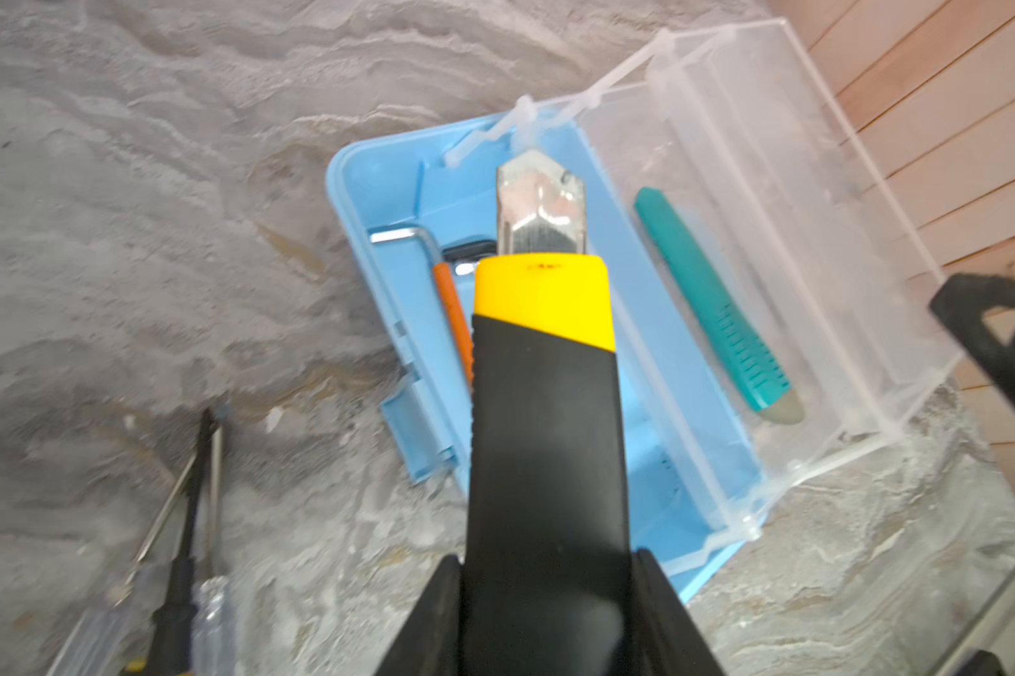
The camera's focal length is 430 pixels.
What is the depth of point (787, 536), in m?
0.333
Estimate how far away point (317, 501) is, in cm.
23.1
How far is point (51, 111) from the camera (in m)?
0.240
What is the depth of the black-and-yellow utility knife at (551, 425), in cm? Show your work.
Actual span: about 3.0 cm
Edges: (472, 425), (621, 425)
Span in pixels = 621 - 472 = 149 px
Depth = focal length * actual span / span in pixels = 430 * 3.0 / 149 = 8.7 cm
